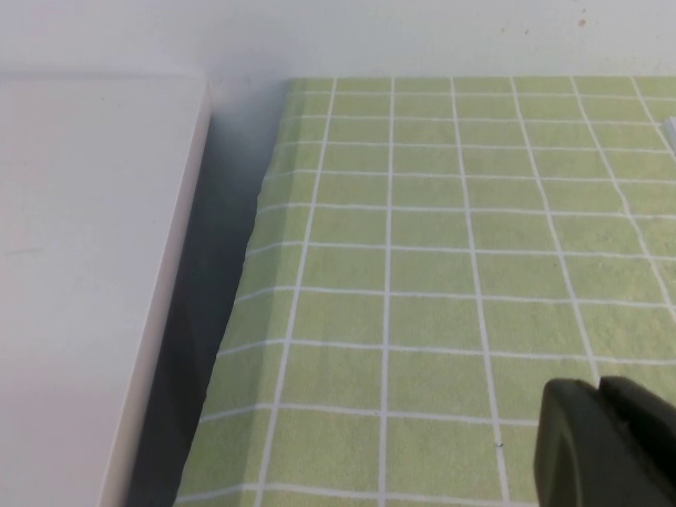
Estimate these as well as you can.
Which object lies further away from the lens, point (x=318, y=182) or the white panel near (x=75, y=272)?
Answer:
Point (x=318, y=182).
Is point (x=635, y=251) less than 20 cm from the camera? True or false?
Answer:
False.
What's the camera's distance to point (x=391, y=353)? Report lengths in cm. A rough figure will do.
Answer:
33 cm.
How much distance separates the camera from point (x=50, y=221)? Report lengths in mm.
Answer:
425 mm.
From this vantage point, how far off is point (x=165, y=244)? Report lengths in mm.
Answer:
408 mm.
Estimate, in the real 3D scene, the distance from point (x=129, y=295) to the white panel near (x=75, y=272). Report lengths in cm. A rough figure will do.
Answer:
4 cm.
